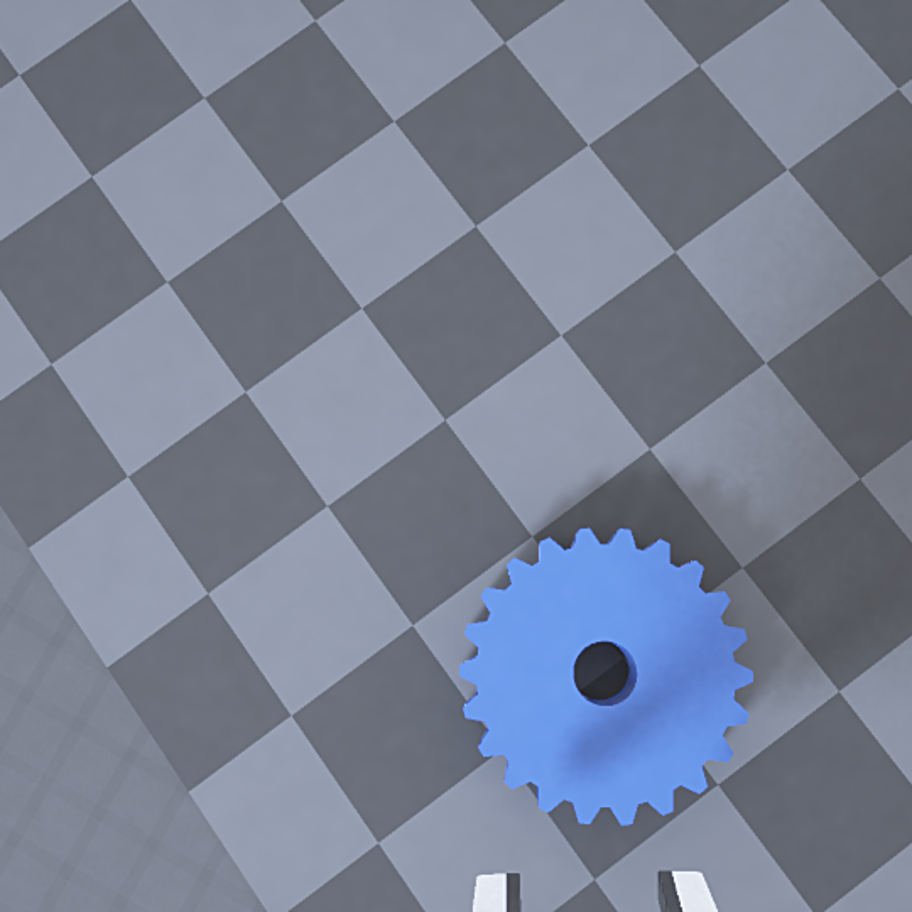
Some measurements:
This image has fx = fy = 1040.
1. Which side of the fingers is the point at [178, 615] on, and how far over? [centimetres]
Left 7 centimetres.
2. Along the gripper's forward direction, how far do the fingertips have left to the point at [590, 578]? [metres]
0.03 metres.
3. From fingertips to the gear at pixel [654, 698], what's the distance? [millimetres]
33 millimetres.
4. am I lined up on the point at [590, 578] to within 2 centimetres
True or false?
False.
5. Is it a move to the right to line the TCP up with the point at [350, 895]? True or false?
False.
